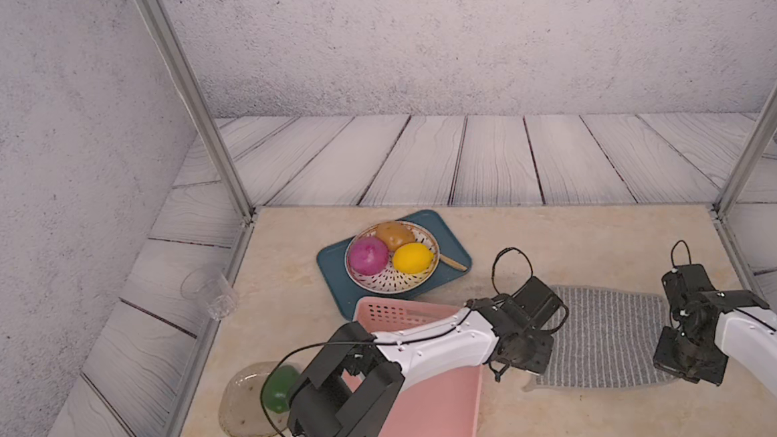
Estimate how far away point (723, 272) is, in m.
1.114
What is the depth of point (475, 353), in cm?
63.8
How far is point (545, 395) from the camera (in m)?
0.925
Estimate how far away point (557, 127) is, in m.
1.099
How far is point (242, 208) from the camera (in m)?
1.248
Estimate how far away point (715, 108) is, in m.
1.073
